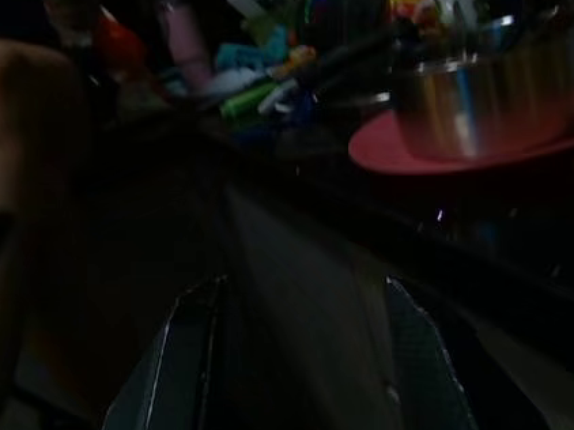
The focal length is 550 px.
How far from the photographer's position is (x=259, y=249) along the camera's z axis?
2.809ft

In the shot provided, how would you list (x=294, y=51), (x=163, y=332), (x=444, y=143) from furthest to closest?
(x=294, y=51) > (x=444, y=143) > (x=163, y=332)

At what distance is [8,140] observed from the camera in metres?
0.502

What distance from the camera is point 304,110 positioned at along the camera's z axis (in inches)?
27.71

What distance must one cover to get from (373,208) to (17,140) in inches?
13.83

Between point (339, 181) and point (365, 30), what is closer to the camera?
point (339, 181)

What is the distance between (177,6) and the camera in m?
1.148

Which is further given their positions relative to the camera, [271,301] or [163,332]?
[271,301]

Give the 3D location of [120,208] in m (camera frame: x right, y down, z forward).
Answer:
(-0.259, -0.010, 0.839)

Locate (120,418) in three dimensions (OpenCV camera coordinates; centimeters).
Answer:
(-2.2, 2.7, 7.2)

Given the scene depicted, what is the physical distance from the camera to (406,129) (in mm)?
423

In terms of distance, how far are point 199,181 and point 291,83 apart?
242 millimetres

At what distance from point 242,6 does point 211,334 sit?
46.87 inches

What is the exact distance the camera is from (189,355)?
3.14 inches

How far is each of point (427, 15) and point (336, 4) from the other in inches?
5.61

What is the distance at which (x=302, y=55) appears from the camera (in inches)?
42.52

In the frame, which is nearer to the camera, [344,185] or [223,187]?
[344,185]

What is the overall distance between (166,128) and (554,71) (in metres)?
0.641

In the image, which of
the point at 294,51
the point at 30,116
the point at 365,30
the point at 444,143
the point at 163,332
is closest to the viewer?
the point at 163,332

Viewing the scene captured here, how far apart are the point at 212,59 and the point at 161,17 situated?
0.141 meters

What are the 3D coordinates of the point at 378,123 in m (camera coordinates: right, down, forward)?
(0.084, -0.085, 0.510)

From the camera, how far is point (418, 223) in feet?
1.066

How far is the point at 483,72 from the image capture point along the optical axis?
36.6cm
